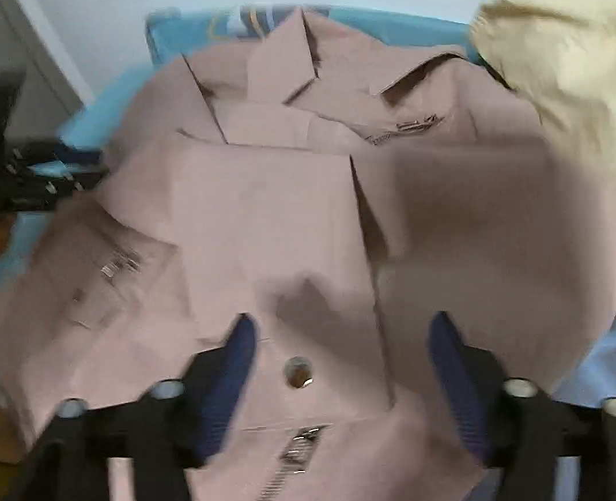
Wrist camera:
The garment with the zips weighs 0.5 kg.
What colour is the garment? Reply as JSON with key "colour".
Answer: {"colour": "pink"}
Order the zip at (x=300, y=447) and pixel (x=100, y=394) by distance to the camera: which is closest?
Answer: the zip at (x=300, y=447)
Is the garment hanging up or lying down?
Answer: Lying down
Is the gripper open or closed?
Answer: Open
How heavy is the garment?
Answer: 0.5 kg
